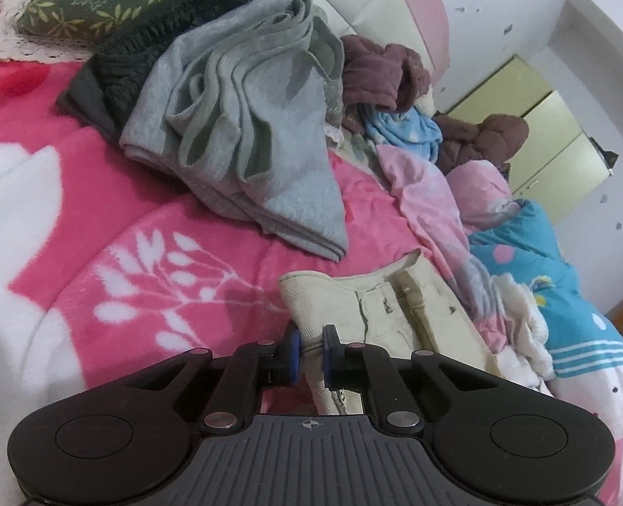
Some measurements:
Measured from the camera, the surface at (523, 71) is 146.6 cm away.
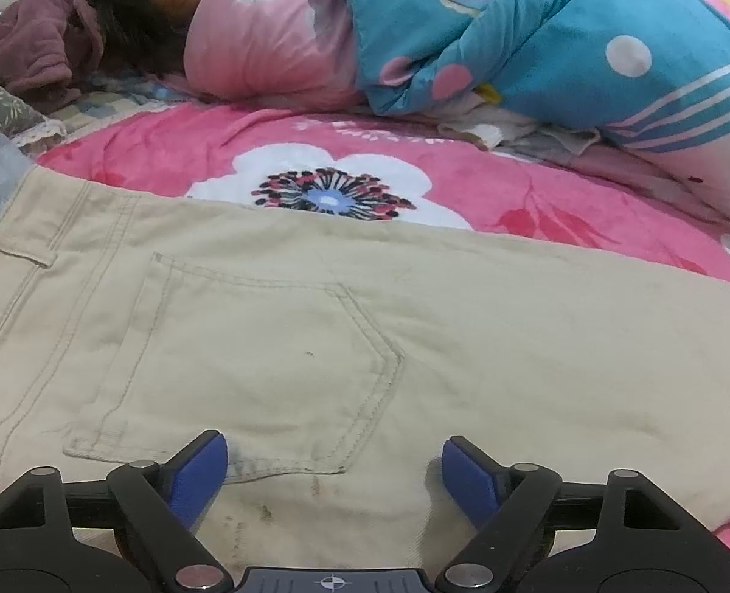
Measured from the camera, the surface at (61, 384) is 16.2 cm away.
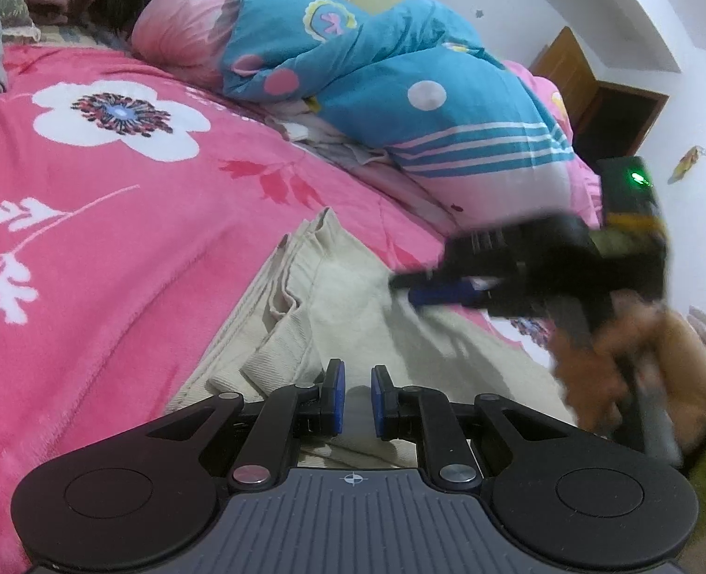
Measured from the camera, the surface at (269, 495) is 5.5 cm away.
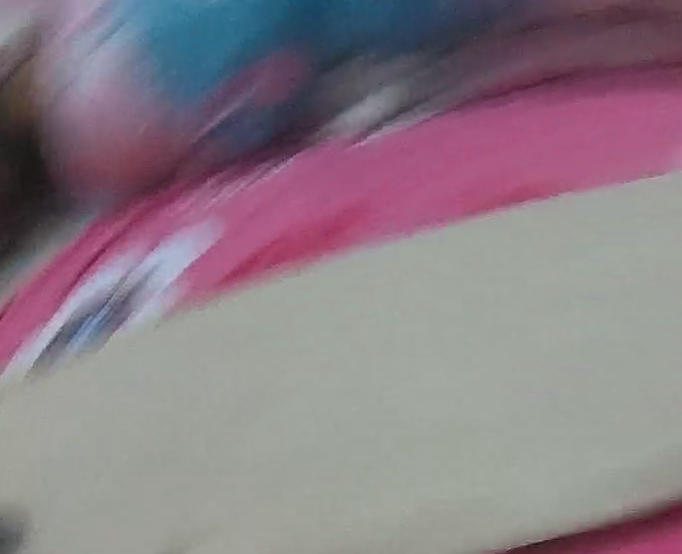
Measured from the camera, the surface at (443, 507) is 23.9 cm away.
